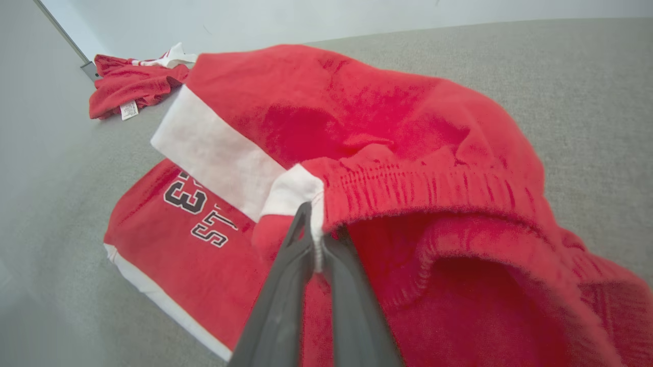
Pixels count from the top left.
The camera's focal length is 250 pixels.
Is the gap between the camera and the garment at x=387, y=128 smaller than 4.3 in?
no
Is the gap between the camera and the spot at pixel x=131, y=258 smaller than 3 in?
no
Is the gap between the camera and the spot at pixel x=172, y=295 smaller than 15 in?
yes
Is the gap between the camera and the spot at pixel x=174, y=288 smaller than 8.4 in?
yes
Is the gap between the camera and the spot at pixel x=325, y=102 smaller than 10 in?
yes
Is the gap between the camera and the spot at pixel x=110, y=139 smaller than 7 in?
no
